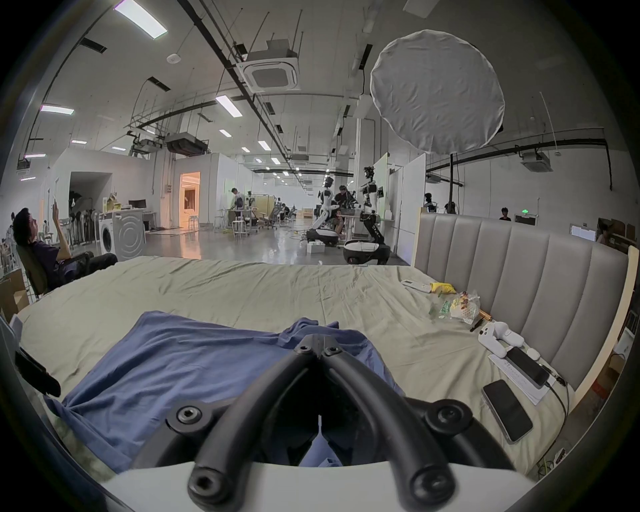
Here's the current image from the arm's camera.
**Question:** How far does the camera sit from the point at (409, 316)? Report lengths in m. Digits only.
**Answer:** 0.54

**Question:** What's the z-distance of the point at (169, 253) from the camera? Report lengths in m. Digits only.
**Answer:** 3.11

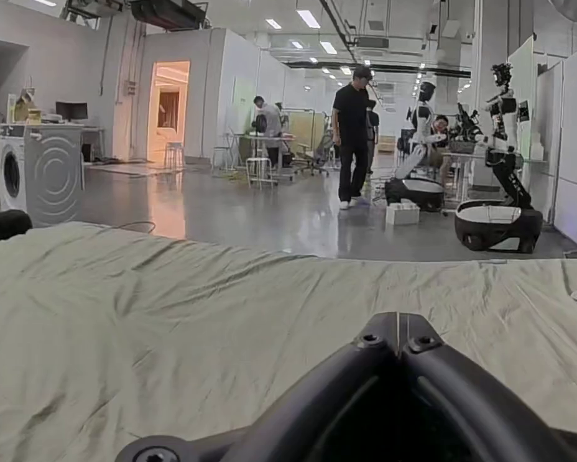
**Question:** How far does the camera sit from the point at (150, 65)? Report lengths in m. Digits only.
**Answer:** 7.06

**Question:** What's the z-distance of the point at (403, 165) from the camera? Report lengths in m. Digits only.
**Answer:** 3.96

